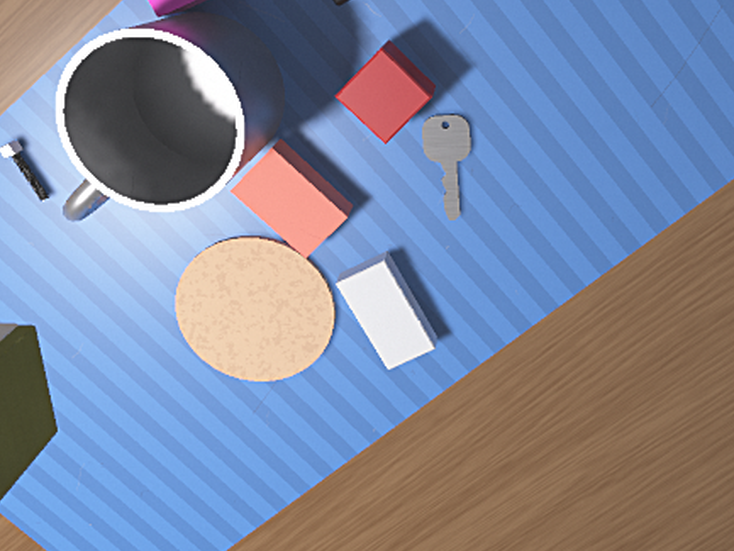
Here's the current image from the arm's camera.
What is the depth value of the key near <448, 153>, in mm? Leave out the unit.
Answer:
428
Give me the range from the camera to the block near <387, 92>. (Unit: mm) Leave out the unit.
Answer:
391
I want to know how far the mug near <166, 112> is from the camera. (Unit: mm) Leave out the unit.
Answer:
439
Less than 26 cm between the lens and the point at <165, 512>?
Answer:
no
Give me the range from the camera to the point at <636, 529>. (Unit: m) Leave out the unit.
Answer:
0.508
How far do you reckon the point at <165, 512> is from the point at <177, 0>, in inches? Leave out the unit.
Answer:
12.2
